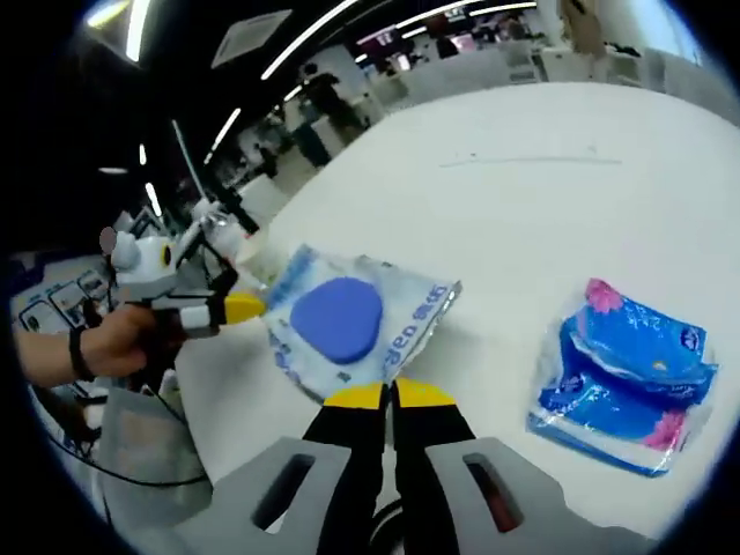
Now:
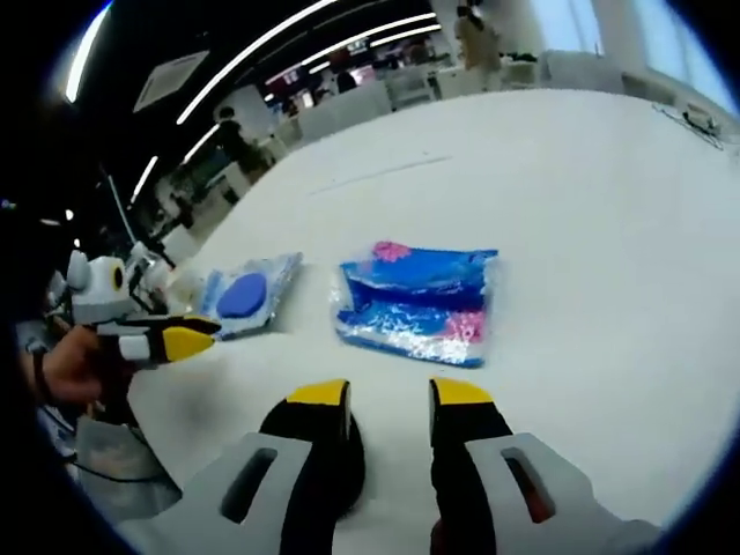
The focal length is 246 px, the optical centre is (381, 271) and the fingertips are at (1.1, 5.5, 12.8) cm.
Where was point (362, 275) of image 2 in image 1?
[589, 344]
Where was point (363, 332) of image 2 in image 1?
[561, 421]
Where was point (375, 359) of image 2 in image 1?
[563, 455]
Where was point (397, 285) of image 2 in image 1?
[632, 373]
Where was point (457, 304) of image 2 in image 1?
[670, 404]
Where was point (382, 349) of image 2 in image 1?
[576, 448]
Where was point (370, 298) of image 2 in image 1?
[580, 373]
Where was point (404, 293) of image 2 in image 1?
[637, 386]
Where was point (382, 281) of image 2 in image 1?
[613, 362]
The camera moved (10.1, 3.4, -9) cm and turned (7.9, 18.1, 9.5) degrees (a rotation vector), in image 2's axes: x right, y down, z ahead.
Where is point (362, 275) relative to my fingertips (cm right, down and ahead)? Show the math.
Same point in image 1: (589, 344)
Lens distortion: too large to triangulate
Depth by eye ≈ 20.9 cm
Right of the camera = (x − centre x) × depth / focal length = (362 − 381) × 20.9 / 246 = -1.6 cm
Down from the camera = (y − centre y) × depth / focal length = (275 − 271) × 20.9 / 246 = 0.3 cm
Offset = (right, down, depth) − fingertips = (-1.6, 0.3, 20.9) − (1.1, 5.5, 12.8) = (-2.7, -5.2, 8.1) cm
Between the fingers? no
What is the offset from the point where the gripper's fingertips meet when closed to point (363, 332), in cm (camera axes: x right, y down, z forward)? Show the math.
Same point in image 1: (561, 421)
Lens distortion: too large to triangulate
Depth by eye ≈ 19.6 cm
Right of the camera = (x − centre x) × depth / focal length = (363 − 381) × 19.6 / 246 = -1.4 cm
Down from the camera = (y − centre y) × depth / focal length = (332 − 271) × 19.6 / 246 = 4.9 cm
Offset = (right, down, depth) − fingertips = (-1.4, 4.9, 19.6) − (1.1, 5.5, 12.8) = (-2.5, -0.6, 6.8) cm
Between the fingers? no
